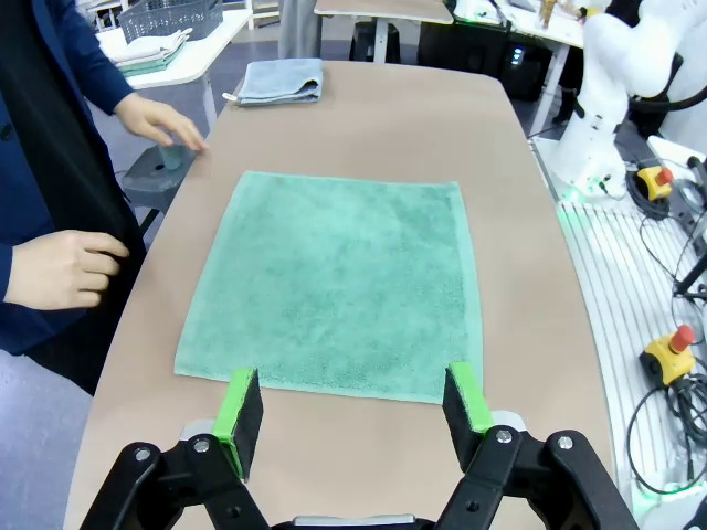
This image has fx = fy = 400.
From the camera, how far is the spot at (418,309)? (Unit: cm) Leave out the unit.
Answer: 46.9
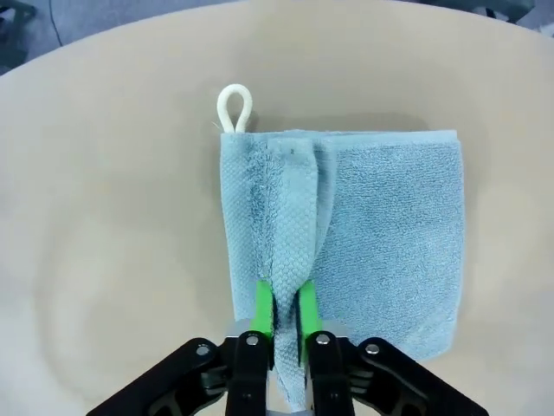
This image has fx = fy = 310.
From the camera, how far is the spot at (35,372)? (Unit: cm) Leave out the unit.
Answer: 25.0
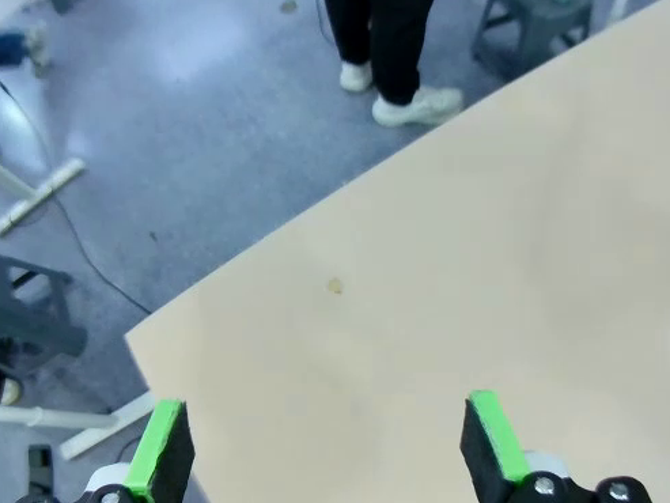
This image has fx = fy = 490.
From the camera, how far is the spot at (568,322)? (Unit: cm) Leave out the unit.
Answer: 51.5
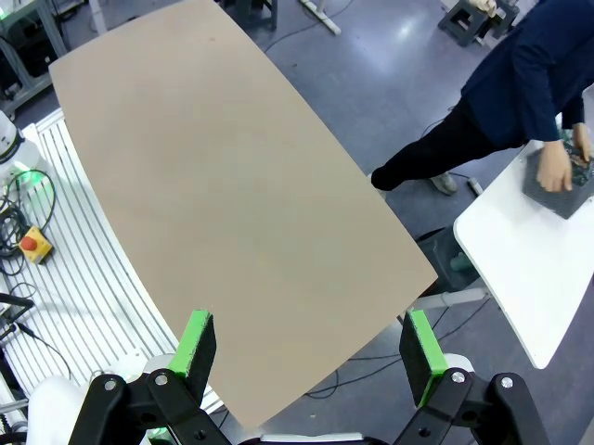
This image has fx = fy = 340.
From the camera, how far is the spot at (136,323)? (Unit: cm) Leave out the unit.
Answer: 77.6
